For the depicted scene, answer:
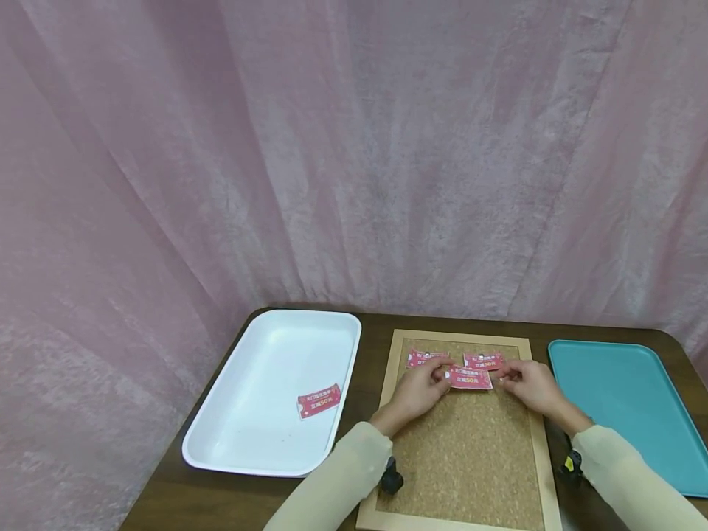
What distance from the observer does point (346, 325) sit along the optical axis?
2.814 ft

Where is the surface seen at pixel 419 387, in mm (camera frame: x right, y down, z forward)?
(111, 227, 592)

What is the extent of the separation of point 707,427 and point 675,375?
0.105 meters

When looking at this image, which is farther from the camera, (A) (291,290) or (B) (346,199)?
(A) (291,290)

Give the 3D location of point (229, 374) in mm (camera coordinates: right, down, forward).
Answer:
(-237, 232, 729)

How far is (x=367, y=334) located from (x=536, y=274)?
1.461 feet

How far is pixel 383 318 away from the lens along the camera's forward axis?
93.3cm

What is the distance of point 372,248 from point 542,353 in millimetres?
443

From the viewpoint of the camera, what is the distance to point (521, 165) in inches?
20.23

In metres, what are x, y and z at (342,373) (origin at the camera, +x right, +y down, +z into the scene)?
(-0.024, 0.257, 0.780)

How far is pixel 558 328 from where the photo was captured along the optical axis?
0.782m

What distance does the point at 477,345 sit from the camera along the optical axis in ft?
2.477

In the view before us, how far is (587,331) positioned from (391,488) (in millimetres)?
580

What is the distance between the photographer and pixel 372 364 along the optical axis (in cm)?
82.0

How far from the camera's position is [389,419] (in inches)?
22.01

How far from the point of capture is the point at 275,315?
33.42 inches

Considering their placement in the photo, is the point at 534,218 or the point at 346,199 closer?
the point at 534,218

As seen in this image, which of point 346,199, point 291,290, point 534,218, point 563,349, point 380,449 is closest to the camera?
point 380,449

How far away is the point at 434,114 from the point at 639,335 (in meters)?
0.723

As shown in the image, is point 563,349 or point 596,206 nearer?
point 596,206

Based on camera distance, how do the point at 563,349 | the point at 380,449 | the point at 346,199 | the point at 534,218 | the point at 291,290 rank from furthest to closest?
1. the point at 291,290
2. the point at 563,349
3. the point at 346,199
4. the point at 534,218
5. the point at 380,449

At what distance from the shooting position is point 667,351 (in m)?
0.672

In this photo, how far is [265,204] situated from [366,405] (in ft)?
1.588
